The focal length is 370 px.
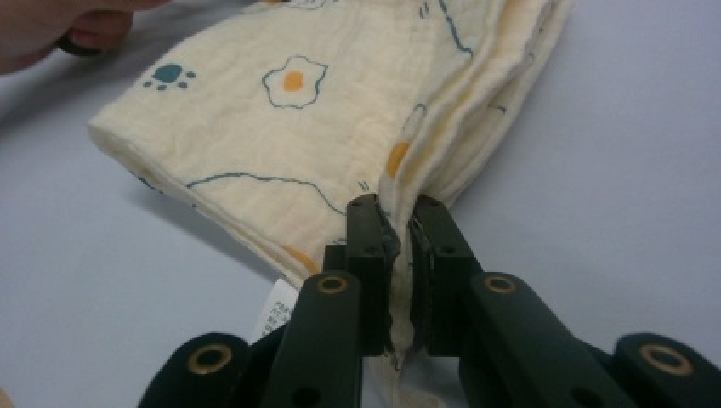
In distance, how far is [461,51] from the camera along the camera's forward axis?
13.5cm

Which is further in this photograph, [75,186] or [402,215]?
[75,186]

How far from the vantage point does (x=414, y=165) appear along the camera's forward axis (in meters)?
0.105

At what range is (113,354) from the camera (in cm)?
13.1

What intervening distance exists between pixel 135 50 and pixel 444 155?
0.226 metres

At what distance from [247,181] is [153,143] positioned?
0.043 m

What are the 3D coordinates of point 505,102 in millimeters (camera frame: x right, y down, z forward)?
(48, -33, 120)

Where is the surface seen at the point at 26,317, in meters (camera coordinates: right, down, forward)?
(-0.136, 0.046, 0.149)

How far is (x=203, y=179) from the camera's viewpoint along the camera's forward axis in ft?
0.470

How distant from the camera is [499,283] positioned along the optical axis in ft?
0.234

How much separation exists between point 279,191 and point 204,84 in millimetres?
73

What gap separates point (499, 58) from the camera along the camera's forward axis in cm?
12.4

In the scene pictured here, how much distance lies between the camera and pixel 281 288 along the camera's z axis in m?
0.111

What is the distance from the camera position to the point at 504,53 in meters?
0.124

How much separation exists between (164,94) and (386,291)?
0.147 metres

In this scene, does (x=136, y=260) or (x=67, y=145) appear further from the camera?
(x=67, y=145)

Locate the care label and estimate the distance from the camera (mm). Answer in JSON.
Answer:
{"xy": [274, 317], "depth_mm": 106}

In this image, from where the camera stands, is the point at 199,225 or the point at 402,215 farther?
the point at 199,225
